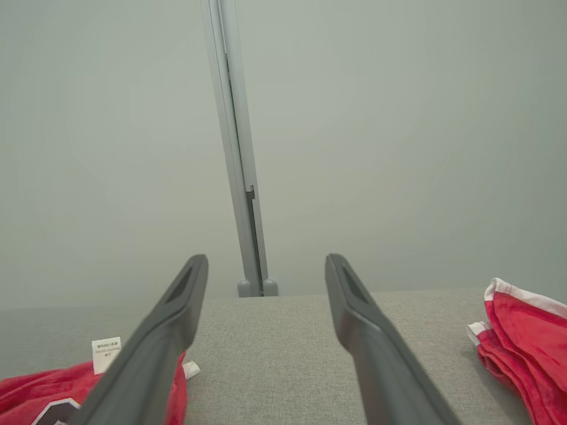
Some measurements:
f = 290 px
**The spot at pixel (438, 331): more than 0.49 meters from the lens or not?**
Nope

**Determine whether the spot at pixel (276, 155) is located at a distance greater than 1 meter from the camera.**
Nope

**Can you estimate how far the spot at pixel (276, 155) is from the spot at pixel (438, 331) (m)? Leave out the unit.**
0.486

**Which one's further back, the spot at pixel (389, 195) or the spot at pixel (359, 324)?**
spot at pixel (389, 195)

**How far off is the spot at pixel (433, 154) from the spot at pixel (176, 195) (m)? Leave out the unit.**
0.609

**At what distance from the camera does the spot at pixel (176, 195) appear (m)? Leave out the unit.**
0.733

